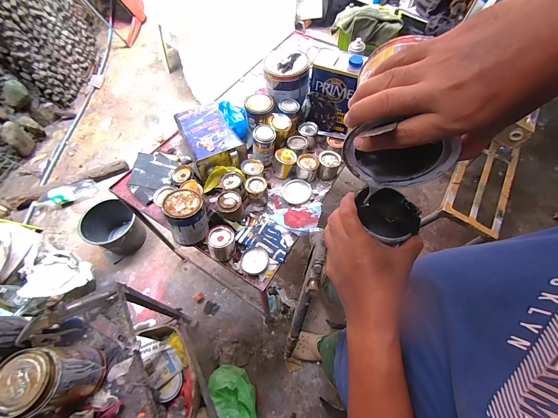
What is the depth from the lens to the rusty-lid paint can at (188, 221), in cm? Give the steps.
Edges: (185, 189), (185, 246)
Real size across the view ≈ 15.8 cm
Size in the image = 246 - 189 = 57 px
Focal length ≈ 250 px
Depth = focal length · real size / size in the image = 250 · 15.8 / 57 = 69.3 cm
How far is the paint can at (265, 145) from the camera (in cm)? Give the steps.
Edges: (264, 124), (264, 166)
Real size across the view ≈ 14.1 cm
Size in the image = 166 - 124 = 42 px
Depth = focal length · real size / size in the image = 250 · 14.1 / 42 = 83.9 cm
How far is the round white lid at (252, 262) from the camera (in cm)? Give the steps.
Edges: (239, 261), (269, 261)
Real size across the view ≈ 8.4 cm
Size in the image = 269 - 239 = 30 px
Depth = focal length · real size / size in the image = 250 · 8.4 / 30 = 70.0 cm
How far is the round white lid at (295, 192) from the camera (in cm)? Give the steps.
Edges: (281, 192), (312, 192)
Real size across the view ≈ 10.0 cm
Size in the image = 312 - 281 = 31 px
Depth = focal length · real size / size in the image = 250 · 10.0 / 31 = 80.6 cm
